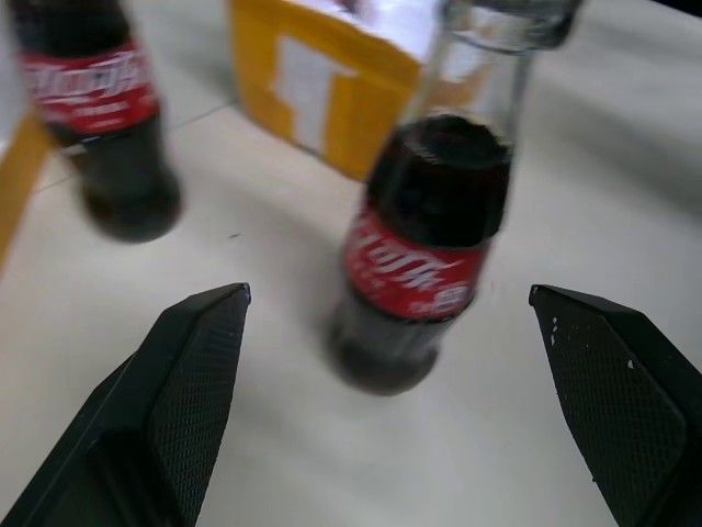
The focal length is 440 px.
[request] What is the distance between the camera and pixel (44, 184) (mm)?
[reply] Approximately 267 millimetres.
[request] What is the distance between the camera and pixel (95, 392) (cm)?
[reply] Estimated at 6.2 centimetres.
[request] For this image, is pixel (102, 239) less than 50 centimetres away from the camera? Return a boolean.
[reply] true
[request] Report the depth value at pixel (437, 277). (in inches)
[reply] I'd say 5.7 inches.
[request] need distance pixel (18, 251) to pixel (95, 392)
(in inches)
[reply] roughly 9.0 inches
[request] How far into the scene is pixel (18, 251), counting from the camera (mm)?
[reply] Depth: 236 millimetres.
